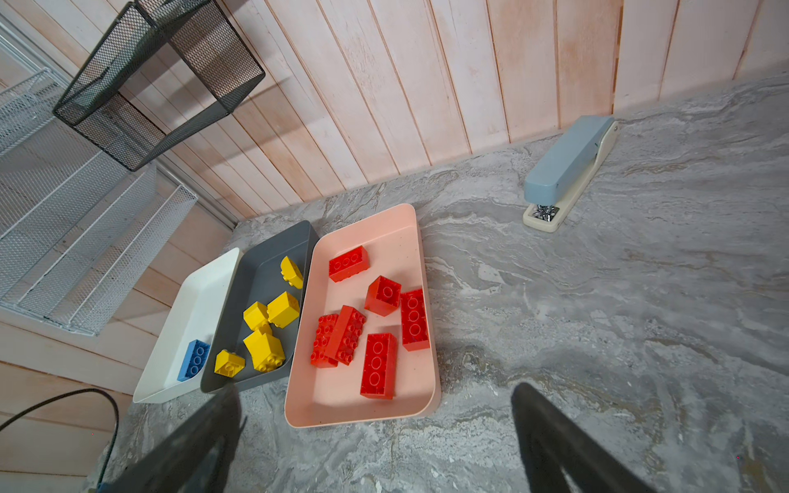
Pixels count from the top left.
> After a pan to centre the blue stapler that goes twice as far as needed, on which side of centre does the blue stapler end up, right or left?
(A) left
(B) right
A
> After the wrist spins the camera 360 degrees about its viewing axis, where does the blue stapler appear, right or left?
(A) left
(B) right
B
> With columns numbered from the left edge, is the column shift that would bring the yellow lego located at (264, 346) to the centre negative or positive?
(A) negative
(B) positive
B
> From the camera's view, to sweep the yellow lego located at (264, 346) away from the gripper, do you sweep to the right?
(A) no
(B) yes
A
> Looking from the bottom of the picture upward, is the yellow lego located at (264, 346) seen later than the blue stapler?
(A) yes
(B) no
B
